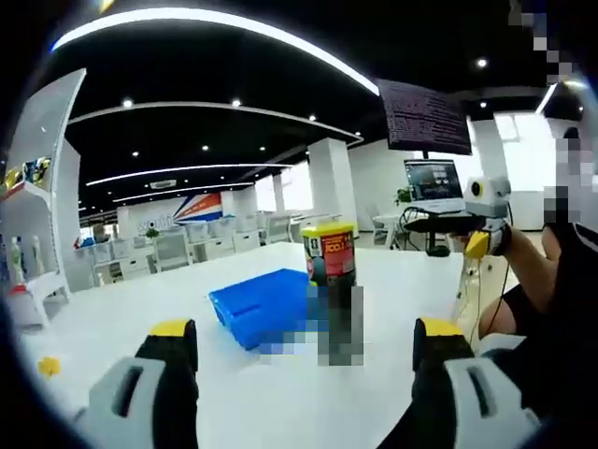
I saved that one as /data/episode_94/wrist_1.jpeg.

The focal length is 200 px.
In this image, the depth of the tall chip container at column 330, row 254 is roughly 226mm.
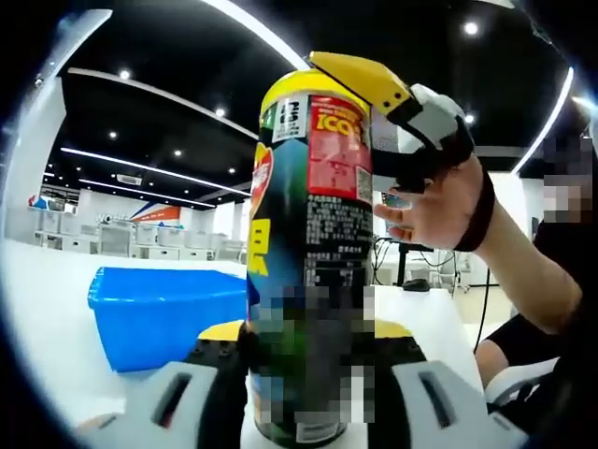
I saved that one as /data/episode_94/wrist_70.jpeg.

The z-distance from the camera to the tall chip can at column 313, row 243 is 79mm.
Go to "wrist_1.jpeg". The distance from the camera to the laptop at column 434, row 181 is 830mm.
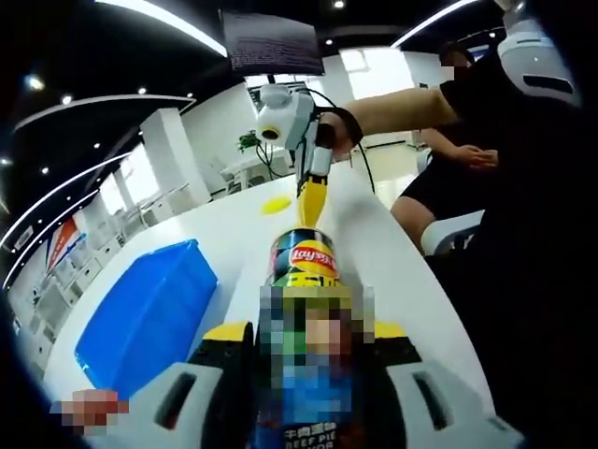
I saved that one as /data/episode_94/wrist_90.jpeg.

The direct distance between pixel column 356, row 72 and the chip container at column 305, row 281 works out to 4993mm.
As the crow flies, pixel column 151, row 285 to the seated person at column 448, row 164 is 984mm.
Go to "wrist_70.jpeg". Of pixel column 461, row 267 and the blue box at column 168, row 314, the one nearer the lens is the blue box at column 168, row 314.
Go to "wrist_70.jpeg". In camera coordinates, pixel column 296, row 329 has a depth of 72mm.
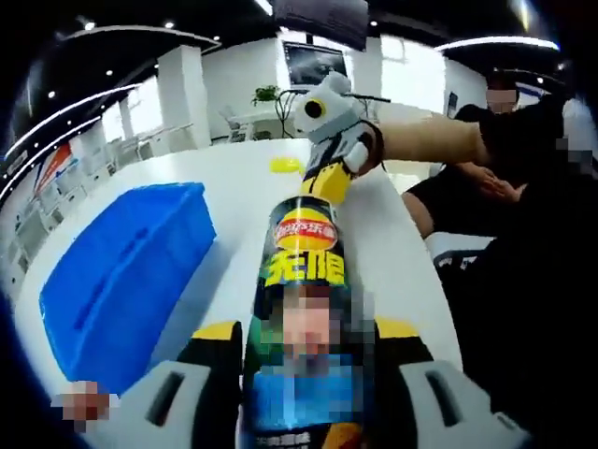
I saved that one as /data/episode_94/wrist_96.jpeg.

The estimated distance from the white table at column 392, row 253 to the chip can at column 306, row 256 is 131mm.
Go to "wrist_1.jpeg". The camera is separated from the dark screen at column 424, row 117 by 719mm.
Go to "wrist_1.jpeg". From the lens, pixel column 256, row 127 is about 3682mm away.
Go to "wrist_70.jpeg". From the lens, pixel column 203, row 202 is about 5842mm away.
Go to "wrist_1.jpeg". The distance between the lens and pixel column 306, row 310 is 382mm.
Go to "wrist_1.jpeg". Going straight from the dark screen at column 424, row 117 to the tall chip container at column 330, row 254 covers 938mm.
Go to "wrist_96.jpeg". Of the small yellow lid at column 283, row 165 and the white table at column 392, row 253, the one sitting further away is the small yellow lid.
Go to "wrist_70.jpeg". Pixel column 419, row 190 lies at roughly 156mm from the camera.
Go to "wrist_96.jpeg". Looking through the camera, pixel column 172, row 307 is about 145mm away.
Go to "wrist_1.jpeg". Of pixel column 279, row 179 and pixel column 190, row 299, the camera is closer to pixel column 190, row 299.
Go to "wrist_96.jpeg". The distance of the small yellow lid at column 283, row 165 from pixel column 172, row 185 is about 260mm.
